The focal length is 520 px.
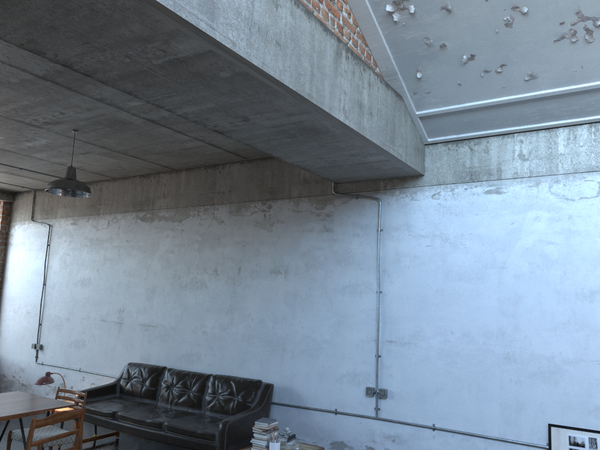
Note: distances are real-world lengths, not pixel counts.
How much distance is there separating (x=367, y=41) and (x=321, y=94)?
1.29m

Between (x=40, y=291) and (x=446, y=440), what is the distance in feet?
24.3

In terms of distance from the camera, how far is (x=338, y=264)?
614 cm

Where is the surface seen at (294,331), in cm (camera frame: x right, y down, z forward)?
(-7, 130, 634)

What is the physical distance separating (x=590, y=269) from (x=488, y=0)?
2.54 m

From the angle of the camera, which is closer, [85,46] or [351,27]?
[85,46]

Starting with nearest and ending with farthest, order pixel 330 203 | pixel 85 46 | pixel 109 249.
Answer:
pixel 85 46 < pixel 330 203 < pixel 109 249

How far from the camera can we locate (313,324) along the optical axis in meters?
6.21

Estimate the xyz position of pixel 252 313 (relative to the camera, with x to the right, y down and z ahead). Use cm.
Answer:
(-61, 114, 671)

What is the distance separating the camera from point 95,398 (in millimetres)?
6978

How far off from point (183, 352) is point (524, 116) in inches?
206

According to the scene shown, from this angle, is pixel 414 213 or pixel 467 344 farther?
pixel 414 213

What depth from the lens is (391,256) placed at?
228 inches

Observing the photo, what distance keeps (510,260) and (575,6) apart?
2.32 metres

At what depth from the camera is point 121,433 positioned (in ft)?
24.7

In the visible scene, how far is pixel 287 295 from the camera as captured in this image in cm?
647

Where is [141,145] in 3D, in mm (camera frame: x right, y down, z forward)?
(-2019, -1019, 6620)

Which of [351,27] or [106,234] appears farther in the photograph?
[106,234]

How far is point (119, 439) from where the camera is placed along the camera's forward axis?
725 cm

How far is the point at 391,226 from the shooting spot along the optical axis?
5.85m

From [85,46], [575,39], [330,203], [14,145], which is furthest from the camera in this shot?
[14,145]

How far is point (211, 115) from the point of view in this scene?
13.4 feet

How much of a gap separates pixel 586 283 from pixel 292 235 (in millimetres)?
3276
